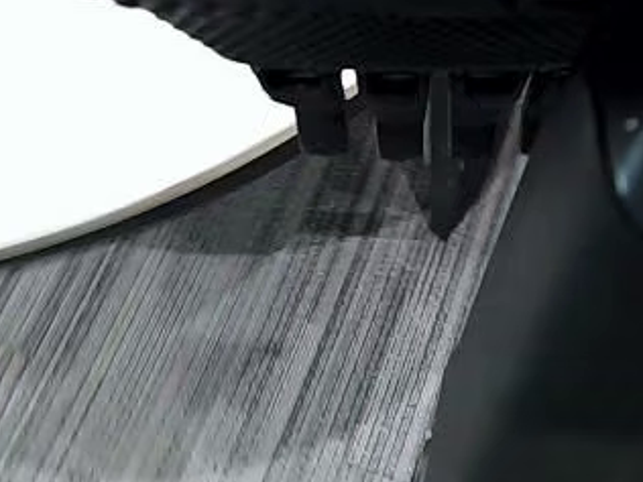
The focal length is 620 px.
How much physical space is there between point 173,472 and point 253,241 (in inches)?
9.15

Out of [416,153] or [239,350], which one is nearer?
[416,153]

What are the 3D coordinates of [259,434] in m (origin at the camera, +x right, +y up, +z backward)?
(-0.055, -0.185, -0.618)

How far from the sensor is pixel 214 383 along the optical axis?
64.1 centimetres

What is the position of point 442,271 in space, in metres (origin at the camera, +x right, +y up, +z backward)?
(0.126, -0.033, -0.632)

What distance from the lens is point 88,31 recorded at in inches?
12.36

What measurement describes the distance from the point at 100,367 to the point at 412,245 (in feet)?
1.075

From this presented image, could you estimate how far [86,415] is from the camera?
0.654 metres

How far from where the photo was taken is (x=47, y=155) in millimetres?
294

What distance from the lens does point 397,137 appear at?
130mm

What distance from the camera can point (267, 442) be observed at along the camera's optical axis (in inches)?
24.18

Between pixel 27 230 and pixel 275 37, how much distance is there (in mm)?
236

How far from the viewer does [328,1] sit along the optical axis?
6.4 centimetres

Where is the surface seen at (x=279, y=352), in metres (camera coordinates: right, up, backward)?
(-0.038, -0.112, -0.638)

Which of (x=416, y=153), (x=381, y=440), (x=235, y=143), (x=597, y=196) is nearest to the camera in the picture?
(x=597, y=196)

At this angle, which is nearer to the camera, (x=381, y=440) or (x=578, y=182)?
(x=578, y=182)

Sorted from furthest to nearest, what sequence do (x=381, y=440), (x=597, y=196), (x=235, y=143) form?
(x=381, y=440), (x=235, y=143), (x=597, y=196)

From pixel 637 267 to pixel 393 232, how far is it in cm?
60.8

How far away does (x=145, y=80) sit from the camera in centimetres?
29.9

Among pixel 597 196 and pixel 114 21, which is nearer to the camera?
pixel 597 196

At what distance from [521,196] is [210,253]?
636 millimetres

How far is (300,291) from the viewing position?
25.71 inches

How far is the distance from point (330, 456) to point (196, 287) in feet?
0.719
